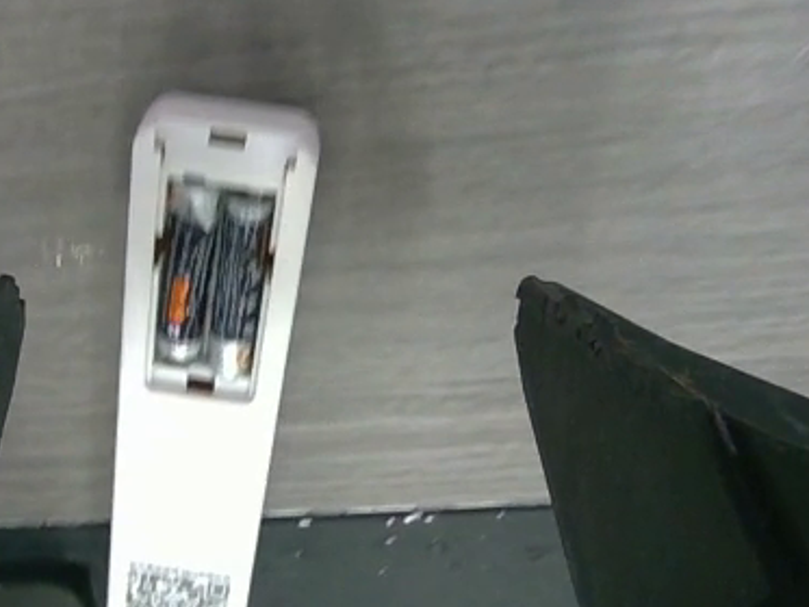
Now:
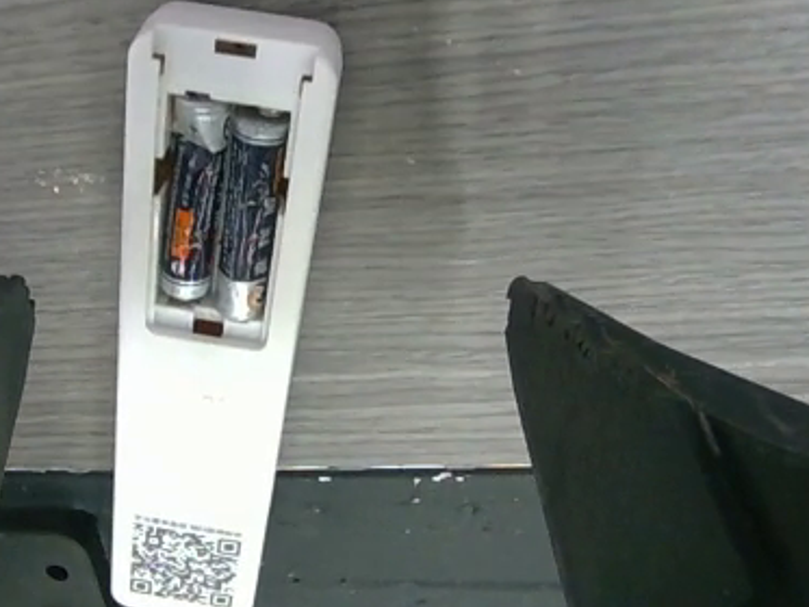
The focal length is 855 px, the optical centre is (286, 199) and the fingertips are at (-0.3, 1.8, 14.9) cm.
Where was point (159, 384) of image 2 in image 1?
[156, 436]
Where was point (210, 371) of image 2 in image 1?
[202, 423]
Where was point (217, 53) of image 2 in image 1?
[211, 143]
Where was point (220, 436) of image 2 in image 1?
[210, 485]
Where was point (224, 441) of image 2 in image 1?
[214, 489]
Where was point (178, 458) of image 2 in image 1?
[172, 506]
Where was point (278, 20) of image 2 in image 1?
[264, 107]
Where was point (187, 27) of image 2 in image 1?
[185, 120]
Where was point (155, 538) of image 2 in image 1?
[148, 584]
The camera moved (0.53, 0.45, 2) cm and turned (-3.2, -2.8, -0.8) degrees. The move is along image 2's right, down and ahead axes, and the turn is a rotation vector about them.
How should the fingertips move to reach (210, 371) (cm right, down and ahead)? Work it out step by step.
Same point in image 1: (202, 423)
Lens distortion: small
Corrected for the turn = (202, 423) rotated by (3.2, 2.8, 0.8) degrees = (242, 371)
Parallax in x = 242 - 210 = 32 px
Pixels from centre = 242 - 286 = -44 px
Depth = (focal length * move right - pixels from centre * move ahead) / parallax = (855 * 0.53 - (-44) * 2) / 32 = (453.15 - (-88)) / 32 = 541.15 / 32 = 16.9 cm
Right of the camera = (x - centre x) * depth / focal length = (210 - 286) * 16.9 / 855 = -1.5 cm
Down from the camera = (y - centre y) * depth / focal length = (371 - 199) * 16.9 / 855 = 3.4 cm
Offset = (right, down, depth) - fingertips = (-1.5, 3.4, 16.9) - (-0.3, 1.8, 14.9) = (-1.2, 1.6, 2.0) cm
Would closing now pinch that exact spot? no
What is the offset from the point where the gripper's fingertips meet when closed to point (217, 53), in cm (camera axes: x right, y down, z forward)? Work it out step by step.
Same point in image 1: (211, 143)
Lens distortion: small
Corrected for the turn = (211, 143) rotated by (3.2, 2.8, 0.8) degrees = (254, 94)
Parallax in y = 94 - 53 = 41 px
Pixels from centre = 94 - 199 = -105 px
Depth = (focal length * move down - pixels from centre * move ahead) / parallax = (855 * 0.45 - (-105) * 2) / 41 = (384.75 - (-210)) / 41 = 594.75 / 41 = 14.5 cm
Right of the camera = (x - centre x) * depth / focal length = (217 - 286) * 14.5 / 855 = -1.2 cm
Down from the camera = (y - centre y) * depth / focal length = (53 - 199) * 14.5 / 855 = -2.5 cm
Offset = (right, down, depth) - fingertips = (-1.2, -2.5, 14.5) - (-0.3, 1.8, 14.9) = (-0.9, -4.3, -0.4) cm
Would closing now pinch that exact spot? no
